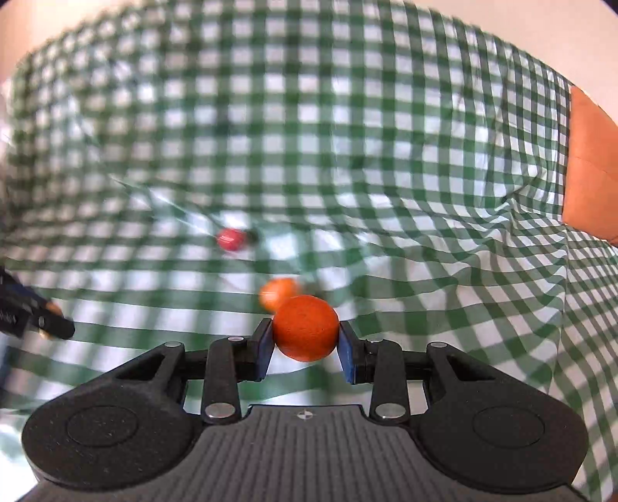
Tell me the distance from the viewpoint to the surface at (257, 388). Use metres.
0.223 metres.
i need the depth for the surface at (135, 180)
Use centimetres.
41.3 centimetres.
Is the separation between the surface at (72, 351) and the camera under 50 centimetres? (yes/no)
Yes.
